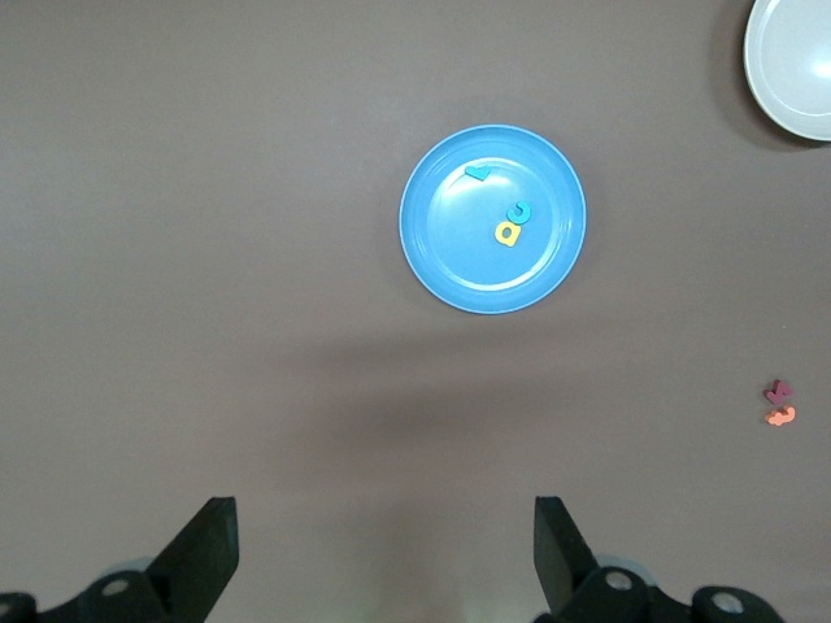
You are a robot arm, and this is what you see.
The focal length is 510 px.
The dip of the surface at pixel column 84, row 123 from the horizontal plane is 0 deg.
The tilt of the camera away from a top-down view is 10 deg.
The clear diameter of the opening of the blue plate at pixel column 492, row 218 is 19 cm.
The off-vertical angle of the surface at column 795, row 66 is 89 deg.
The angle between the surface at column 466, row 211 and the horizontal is 1 deg.
